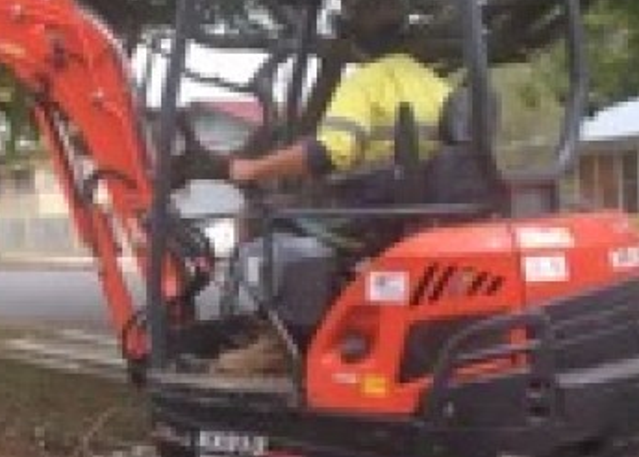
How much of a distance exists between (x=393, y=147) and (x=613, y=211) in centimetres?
112

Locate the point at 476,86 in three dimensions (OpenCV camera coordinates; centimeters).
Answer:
(52, -47, 531)

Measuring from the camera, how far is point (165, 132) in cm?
587

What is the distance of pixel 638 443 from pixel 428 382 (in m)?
0.98

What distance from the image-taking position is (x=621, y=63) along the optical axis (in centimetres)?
2644

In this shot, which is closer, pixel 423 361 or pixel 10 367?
pixel 423 361

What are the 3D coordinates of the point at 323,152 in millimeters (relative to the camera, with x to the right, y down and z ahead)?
(11, -262, 5471)

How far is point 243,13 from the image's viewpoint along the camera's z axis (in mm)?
7288

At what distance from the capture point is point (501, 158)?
5.44 metres

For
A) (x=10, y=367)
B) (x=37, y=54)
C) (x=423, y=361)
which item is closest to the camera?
(x=423, y=361)

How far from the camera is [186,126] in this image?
19.8 feet

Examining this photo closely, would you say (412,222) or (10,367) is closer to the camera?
(412,222)

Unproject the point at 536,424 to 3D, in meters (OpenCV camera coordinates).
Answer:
(0.70, 0.63, 5.22)

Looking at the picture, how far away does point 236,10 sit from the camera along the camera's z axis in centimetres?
711

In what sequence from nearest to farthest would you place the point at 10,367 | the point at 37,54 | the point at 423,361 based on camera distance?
the point at 423,361, the point at 37,54, the point at 10,367

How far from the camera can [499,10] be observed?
407 inches

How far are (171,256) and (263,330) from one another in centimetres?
52

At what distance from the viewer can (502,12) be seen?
10.4 m

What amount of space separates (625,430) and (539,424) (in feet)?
1.62

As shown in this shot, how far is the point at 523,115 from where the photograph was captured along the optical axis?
6.01 meters

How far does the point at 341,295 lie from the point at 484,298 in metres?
0.55

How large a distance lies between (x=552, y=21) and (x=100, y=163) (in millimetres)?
5077

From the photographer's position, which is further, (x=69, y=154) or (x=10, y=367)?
(x=10, y=367)
